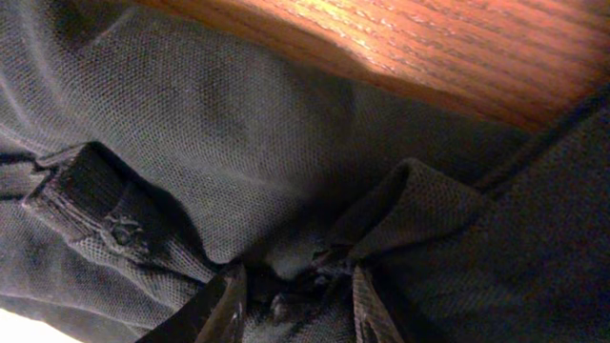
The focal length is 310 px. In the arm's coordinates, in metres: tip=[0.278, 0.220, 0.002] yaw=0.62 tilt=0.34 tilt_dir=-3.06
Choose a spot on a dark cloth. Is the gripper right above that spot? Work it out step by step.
Dark cloth: at (257, 160)
Spot straight below the gripper: (301, 283)
Error right in the picture ≈ -0.012 m
Error up in the picture ≈ 0.039 m
Picture right, in the arm's axes = (cos(yaw), sin(yaw)) = (cos(0.62), sin(0.62)) = (0.814, 0.581)
Picture up, in the arm's axes = (-sin(yaw), cos(yaw)) = (-0.581, 0.814)
Move = error right · picture right + error up · picture up = -0.012 · (0.814, 0.581) + 0.039 · (-0.581, 0.814) = (-0.032, 0.025) m
Goal = tip + move = (0.278, 0.220) + (-0.032, 0.025) = (0.246, 0.245) m
Distance to move = √((-0.032)² + 0.025²) = 0.041 m
Lined up (within 0.02 m)? 0.041 ≥ 0.02, so no
